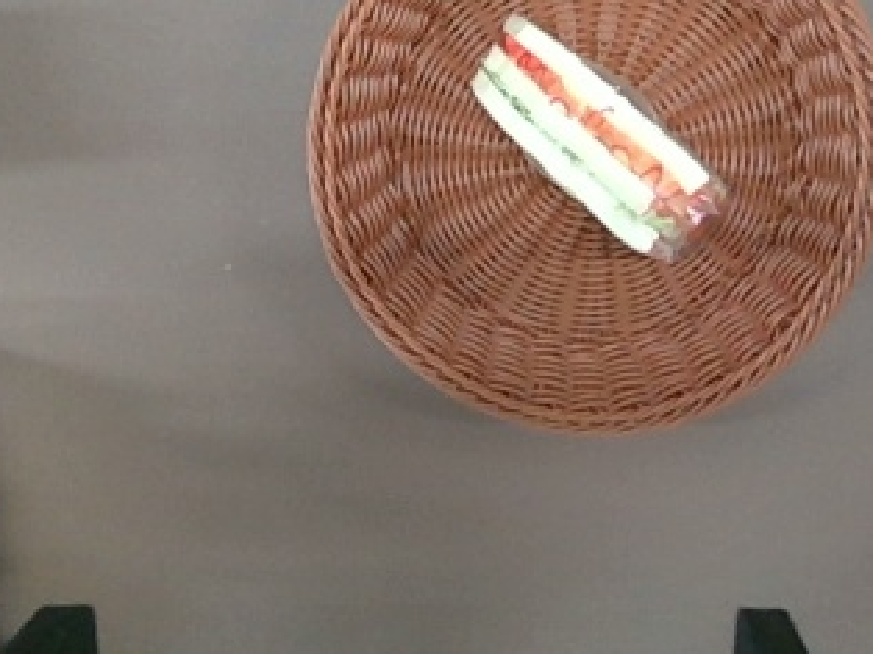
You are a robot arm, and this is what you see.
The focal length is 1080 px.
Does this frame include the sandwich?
yes
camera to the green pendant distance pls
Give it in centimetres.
green pendant not visible
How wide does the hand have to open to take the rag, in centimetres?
not in this picture
